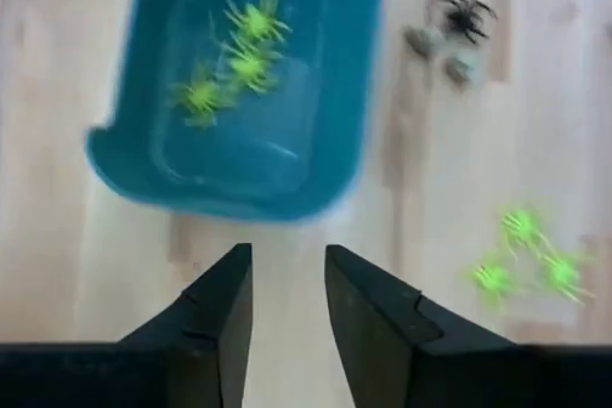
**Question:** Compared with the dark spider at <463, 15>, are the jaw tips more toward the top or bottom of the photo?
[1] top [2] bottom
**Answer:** [2] bottom

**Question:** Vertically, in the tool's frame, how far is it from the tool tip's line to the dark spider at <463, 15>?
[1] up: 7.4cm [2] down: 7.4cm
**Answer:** [1] up: 7.4cm

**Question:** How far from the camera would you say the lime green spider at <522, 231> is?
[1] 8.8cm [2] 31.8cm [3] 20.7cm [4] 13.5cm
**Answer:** [3] 20.7cm

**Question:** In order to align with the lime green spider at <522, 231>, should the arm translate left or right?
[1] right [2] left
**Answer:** [1] right

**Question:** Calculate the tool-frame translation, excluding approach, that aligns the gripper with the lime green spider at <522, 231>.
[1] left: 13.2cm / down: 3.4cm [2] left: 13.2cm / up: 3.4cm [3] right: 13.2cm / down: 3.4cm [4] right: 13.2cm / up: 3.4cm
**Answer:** [3] right: 13.2cm / down: 3.4cm

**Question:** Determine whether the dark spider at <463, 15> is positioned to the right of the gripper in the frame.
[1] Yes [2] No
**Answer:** [1] Yes

